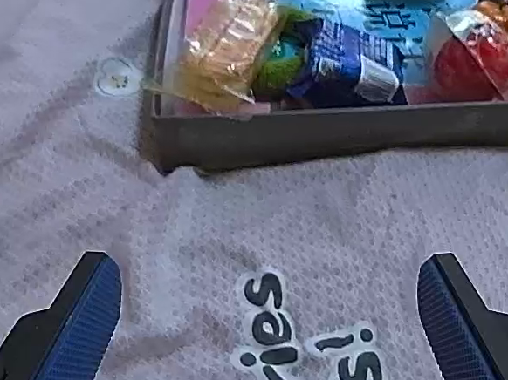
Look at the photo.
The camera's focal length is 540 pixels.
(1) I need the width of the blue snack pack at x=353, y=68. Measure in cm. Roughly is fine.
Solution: Approximately 5 centimetres.
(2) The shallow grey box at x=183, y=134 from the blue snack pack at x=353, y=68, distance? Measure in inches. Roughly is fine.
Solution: Approximately 4 inches.
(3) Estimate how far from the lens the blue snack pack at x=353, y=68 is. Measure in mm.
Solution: Approximately 269 millimetres.
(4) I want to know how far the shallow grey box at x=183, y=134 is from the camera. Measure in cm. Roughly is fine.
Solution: Approximately 26 centimetres.
